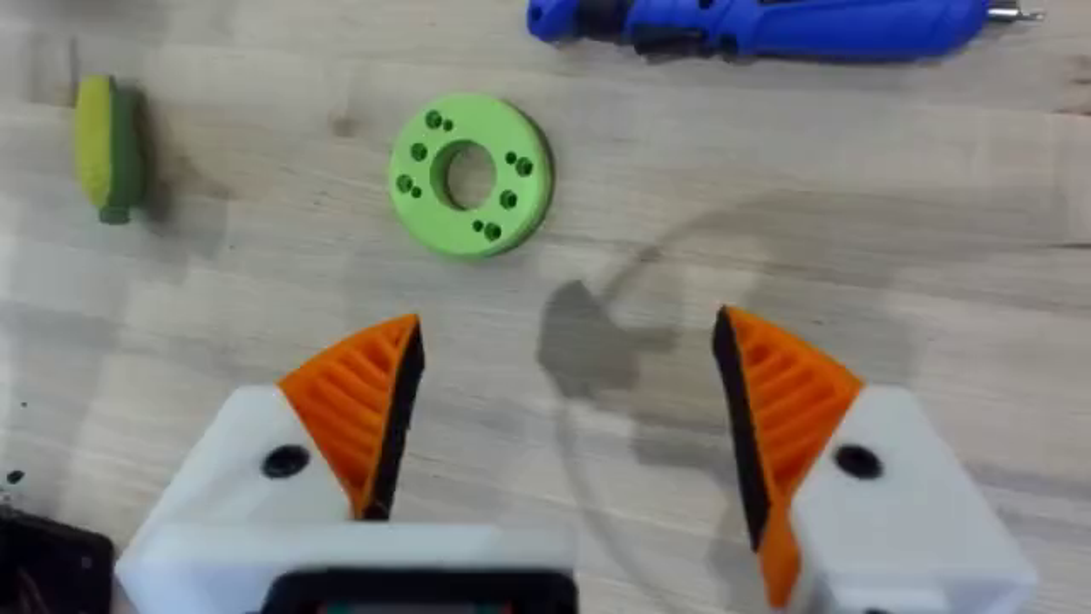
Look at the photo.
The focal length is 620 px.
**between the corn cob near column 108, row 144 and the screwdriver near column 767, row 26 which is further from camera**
corn cob

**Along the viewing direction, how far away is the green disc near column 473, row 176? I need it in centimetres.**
35.2

